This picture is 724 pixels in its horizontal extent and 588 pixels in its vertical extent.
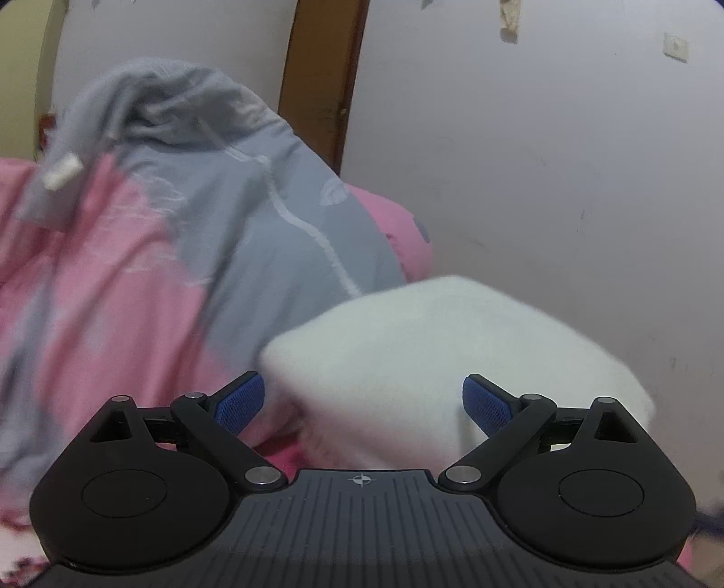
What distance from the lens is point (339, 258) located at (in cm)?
35.6

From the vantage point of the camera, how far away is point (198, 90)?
0.31 meters

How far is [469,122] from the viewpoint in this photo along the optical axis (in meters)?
1.10

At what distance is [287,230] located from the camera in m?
0.35

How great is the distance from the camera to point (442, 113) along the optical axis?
1180 mm

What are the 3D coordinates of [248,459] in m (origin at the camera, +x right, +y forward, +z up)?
(-0.025, 0.066, -0.035)

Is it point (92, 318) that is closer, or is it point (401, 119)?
point (92, 318)

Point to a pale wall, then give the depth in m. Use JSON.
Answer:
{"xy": [543, 158], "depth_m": 0.925}

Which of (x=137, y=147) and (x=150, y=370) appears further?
(x=137, y=147)

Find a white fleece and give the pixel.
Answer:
[453, 344]

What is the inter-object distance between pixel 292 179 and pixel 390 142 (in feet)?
3.92

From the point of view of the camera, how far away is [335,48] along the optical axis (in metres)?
1.51

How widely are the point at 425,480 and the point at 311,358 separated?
0.567 ft

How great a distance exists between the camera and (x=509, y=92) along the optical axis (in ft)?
3.10

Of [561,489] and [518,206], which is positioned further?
[518,206]

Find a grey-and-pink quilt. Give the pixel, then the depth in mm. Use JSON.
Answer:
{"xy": [254, 235], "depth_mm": 334}

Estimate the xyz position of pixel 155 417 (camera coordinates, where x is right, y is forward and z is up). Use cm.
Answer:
(-6.1, 8.2, -3.5)

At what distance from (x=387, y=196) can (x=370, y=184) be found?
130mm

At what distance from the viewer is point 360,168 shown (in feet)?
5.31

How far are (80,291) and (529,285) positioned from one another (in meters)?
1.18
